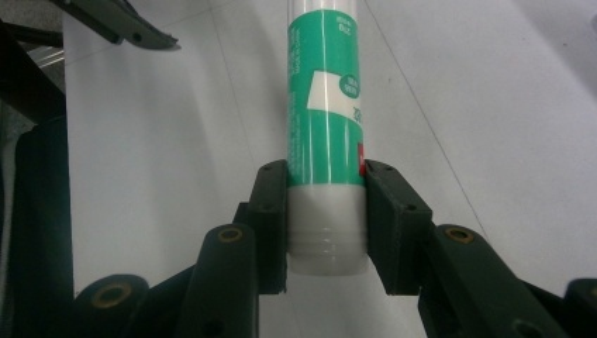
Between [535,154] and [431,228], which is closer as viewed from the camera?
[431,228]

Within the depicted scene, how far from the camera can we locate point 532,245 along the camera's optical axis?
0.131m

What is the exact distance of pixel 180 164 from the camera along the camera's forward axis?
0.553ft

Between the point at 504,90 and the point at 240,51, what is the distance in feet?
0.479

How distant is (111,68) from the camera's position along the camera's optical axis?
7.68 inches

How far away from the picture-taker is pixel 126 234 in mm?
161

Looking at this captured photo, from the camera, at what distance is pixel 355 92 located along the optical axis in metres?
0.082

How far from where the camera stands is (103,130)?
7.17 inches

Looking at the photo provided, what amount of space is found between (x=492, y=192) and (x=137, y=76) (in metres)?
0.208

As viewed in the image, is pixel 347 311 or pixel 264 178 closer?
pixel 264 178

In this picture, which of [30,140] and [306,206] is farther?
[30,140]

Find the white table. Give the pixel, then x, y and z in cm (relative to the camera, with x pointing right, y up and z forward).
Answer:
[493,106], at (9.7, 3.1, 15.1)

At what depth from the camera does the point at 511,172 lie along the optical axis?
0.141 m

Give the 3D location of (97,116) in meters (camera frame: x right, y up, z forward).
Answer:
(-0.122, 0.032, 0.186)

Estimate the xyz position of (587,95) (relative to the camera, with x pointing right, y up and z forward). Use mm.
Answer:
(139, 35, 146)

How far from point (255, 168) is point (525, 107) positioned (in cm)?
13.8

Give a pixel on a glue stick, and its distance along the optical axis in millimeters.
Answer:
(325, 106), 78 millimeters

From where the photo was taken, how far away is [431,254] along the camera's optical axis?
66 millimetres

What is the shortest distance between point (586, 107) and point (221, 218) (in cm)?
18.4
